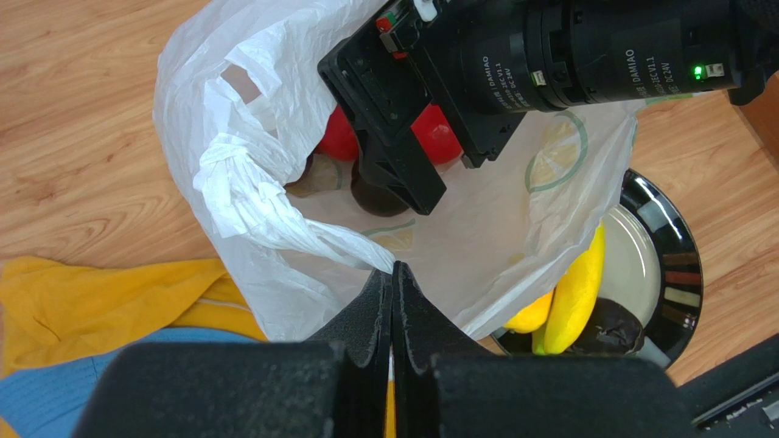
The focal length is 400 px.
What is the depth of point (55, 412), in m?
0.324
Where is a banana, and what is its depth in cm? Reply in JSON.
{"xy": [577, 288], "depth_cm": 31.0}
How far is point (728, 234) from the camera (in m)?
0.404
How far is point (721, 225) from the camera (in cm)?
40.6
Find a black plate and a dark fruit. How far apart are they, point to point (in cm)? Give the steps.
Black plate: pixel (669, 330), depth: about 35.7 cm
Dark fruit: pixel (380, 202), depth: about 35.1 cm
Offset in the image plane: about 28.8 cm
Depth offset = 35.7 - 35.1 = 0.6 cm
Straight-line distance = sqrt(offset in the image plane^2 + depth offset^2) = sqrt(28.8^2 + 0.6^2) = 28.8 cm
